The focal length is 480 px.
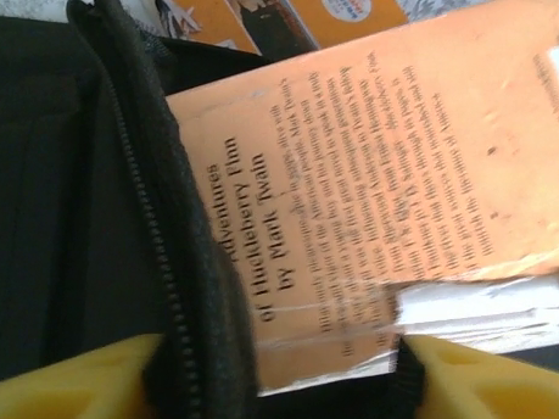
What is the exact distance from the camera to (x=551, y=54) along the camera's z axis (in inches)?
5.36

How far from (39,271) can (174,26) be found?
25.2 cm

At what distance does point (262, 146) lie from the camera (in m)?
0.149

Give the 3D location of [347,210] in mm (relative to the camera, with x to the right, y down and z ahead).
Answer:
(20, 0, 139)

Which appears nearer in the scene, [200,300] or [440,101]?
[200,300]

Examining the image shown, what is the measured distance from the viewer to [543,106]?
13.5 centimetres

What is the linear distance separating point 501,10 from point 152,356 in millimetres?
136

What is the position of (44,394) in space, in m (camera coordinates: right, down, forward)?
(-0.036, 0.028, 0.073)

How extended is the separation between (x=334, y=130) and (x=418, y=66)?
3.2cm

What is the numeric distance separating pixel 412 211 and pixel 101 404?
0.098 meters

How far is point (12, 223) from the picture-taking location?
222 millimetres

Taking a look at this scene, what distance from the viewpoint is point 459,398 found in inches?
2.66

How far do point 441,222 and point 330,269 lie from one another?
34 mm

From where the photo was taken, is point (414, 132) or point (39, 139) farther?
point (39, 139)

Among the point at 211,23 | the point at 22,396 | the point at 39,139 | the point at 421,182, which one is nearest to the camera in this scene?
the point at 22,396

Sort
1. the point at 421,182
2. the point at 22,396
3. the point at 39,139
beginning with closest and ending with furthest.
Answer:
1. the point at 22,396
2. the point at 421,182
3. the point at 39,139

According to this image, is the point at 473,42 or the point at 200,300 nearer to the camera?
the point at 200,300

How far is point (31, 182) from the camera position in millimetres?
231

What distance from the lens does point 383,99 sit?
0.141 meters

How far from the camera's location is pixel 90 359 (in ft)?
0.266

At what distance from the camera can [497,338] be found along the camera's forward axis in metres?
0.151

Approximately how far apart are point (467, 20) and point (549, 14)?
0.024 m

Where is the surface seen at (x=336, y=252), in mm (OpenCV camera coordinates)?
(16, 12, 138)
